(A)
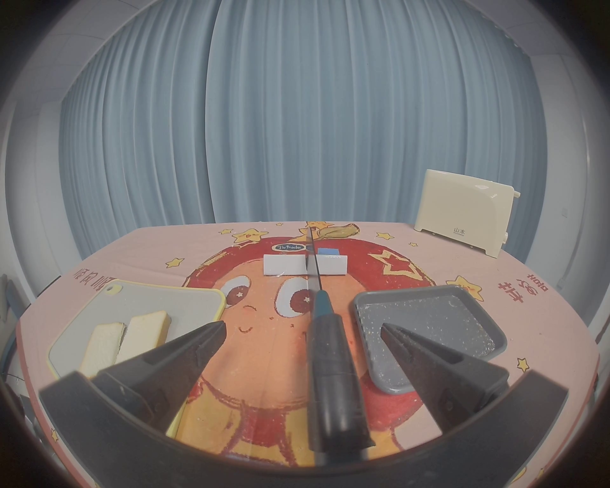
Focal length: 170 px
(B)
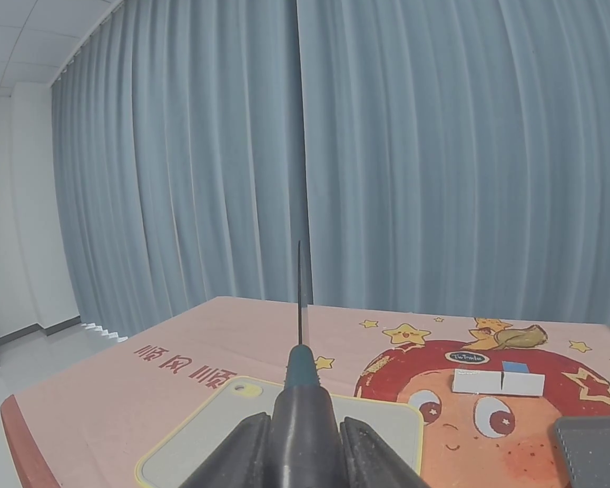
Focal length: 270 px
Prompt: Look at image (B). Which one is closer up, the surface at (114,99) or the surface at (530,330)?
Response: Going with the surface at (530,330).

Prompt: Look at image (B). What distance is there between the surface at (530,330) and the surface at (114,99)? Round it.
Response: They're about 252 centimeters apart.

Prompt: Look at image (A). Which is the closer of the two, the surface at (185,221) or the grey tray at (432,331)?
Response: The grey tray at (432,331), I think.

